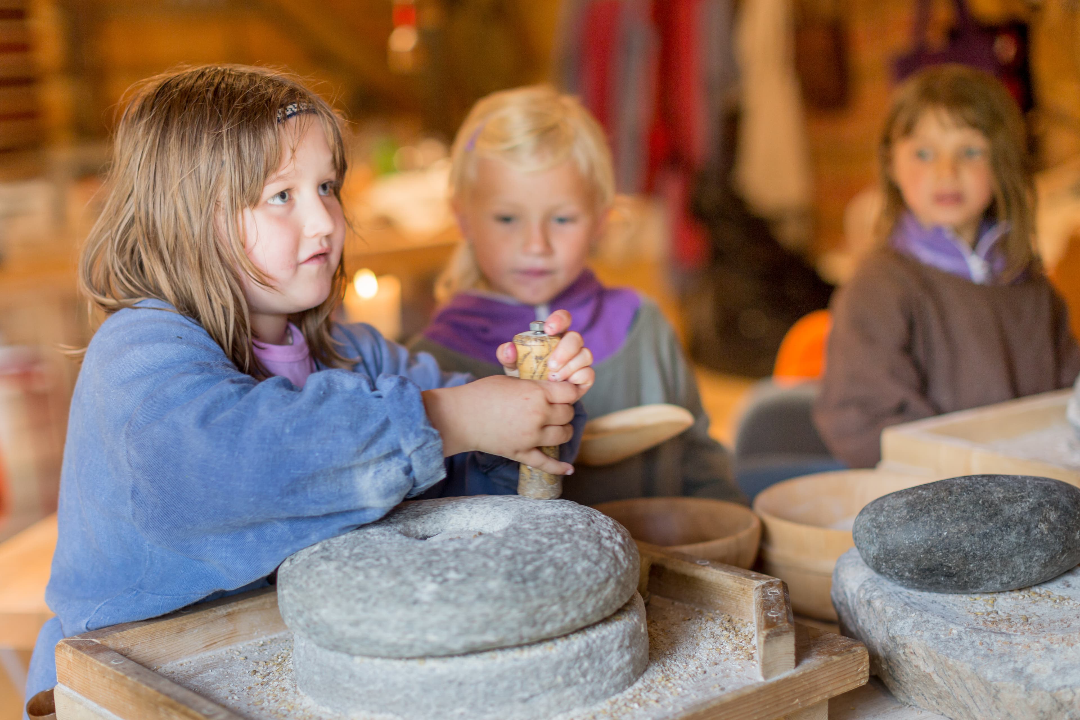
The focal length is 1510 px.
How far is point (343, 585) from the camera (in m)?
1.331
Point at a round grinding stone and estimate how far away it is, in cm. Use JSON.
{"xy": [459, 576], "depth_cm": 131.5}
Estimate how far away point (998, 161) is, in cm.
237.8
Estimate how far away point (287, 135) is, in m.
1.565
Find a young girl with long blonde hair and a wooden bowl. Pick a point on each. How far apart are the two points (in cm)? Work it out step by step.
Young girl with long blonde hair: pixel (252, 368), depth ≈ 161.7 cm
Wooden bowl: pixel (816, 528), depth ≈ 171.7 cm
Gap across the image ≈ 64.8 cm
Depth gap = 171.7 - 161.7 = 10.0 cm
Total distance = sqrt(gap across the image^2 + depth gap^2) = sqrt(64.8^2 + 10.0^2) = 65.6 cm
